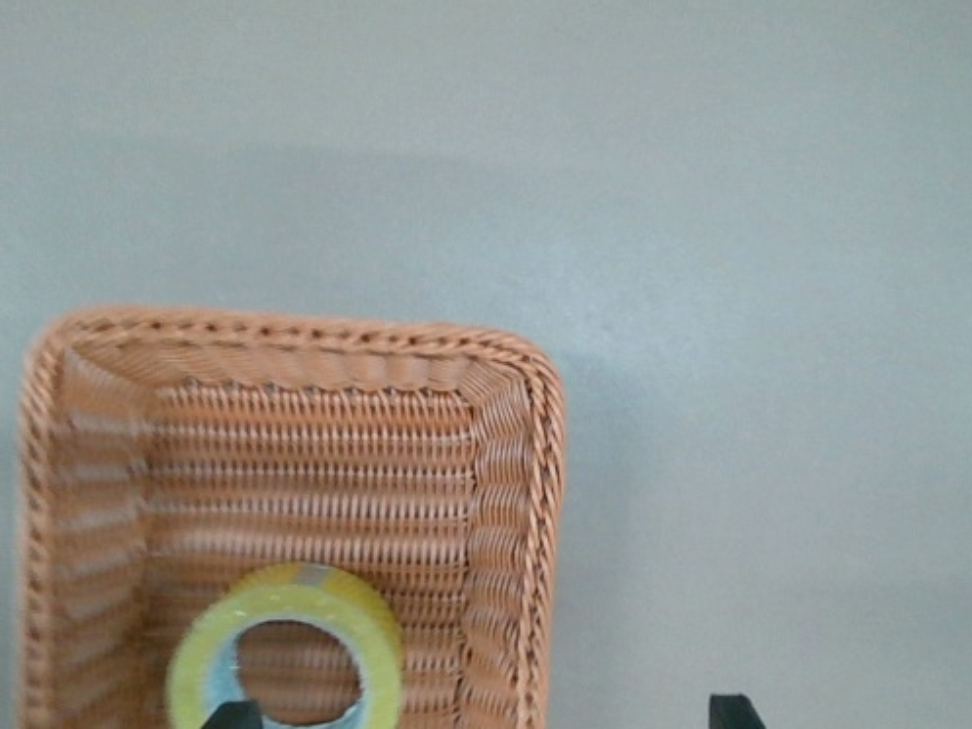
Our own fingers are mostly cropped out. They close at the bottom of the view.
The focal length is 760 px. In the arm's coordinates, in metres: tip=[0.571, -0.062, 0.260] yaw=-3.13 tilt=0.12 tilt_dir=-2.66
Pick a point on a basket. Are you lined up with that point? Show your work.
Basket: at (204, 446)
Spot straight below the gripper: (462, 517)
Error right in the image ~ -0.135 m
Error up in the image ~ 0.042 m
Image right, in the arm's axes = (cos(yaw), sin(yaw)) = (cos(-3.13), sin(-3.13)) = (-1.000, -0.012)
Image up, in the arm's axes = (-sin(yaw), cos(yaw)) = (0.012, -1.000)
Move = error right * image right + error up * image up = -0.135 * (-1.000, -0.012) + 0.042 * (0.012, -1.000) = (0.136, -0.040) m
Target = tip + move = (0.571, -0.062) + (0.136, -0.040) = (0.707, -0.102) m
Length of the move = sqrt(0.136**2 + (-0.040)**2) = 0.142 m
Lined up (within 0.02 m)? 0.142 >= 0.02, so no
